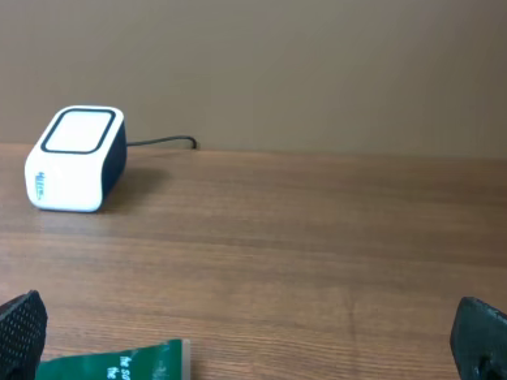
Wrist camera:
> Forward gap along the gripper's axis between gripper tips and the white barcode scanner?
338 mm ahead.
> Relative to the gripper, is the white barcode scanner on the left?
Yes
